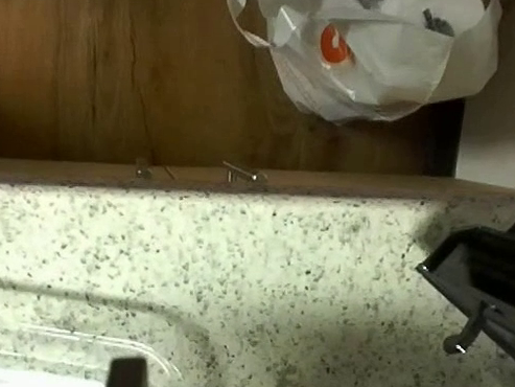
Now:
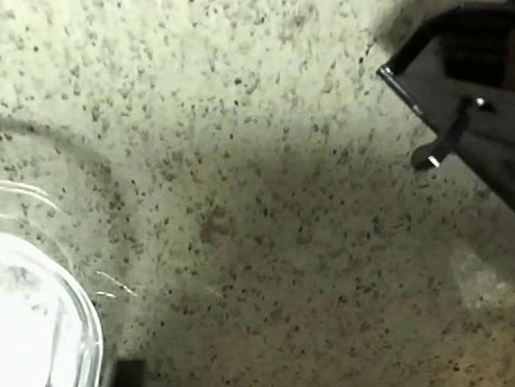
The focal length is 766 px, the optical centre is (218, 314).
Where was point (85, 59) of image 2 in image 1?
[193, 257]
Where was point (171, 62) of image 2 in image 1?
[258, 259]
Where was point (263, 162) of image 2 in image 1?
[326, 332]
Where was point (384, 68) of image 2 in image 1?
[421, 266]
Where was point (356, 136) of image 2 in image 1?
[400, 312]
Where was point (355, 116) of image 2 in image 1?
[399, 297]
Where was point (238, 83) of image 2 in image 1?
[308, 273]
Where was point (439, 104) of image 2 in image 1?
[464, 300]
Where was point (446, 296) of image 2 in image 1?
out of view
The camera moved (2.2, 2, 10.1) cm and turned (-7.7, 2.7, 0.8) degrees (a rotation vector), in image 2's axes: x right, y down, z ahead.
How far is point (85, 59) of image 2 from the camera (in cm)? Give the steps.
In image 1: (193, 257)
Lens distortion: small
Without the rotation = (193, 257) rotated by (7.7, -2.7, -0.8) degrees = (154, 152)
Shift in y = 152 - 59 = 93 px
Pixels from centre = 152 - 314 = -162 px
Depth = (focal length * move down - pixels from centre * move ahead) / shift = (766 * 2 - (-162) * 10.1) / 93 = (1532 - (-1636.2)) / 93 = 3168.2 / 93 = 34.1 cm
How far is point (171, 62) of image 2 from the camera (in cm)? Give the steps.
In image 1: (258, 259)
Lens distortion: small
Without the rotation = (258, 259) rotated by (7.7, -2.7, -0.8) degrees = (221, 154)
Shift in y = 154 - 62 = 92 px
Pixels from centre = 154 - 314 = -160 px
Depth = (focal length * move down - pixels from centre * move ahead) / shift = (766 * 2 - (-160) * 10.1) / 92 = (1532 - (-1616)) / 92 = 3148 / 92 = 34.2 cm
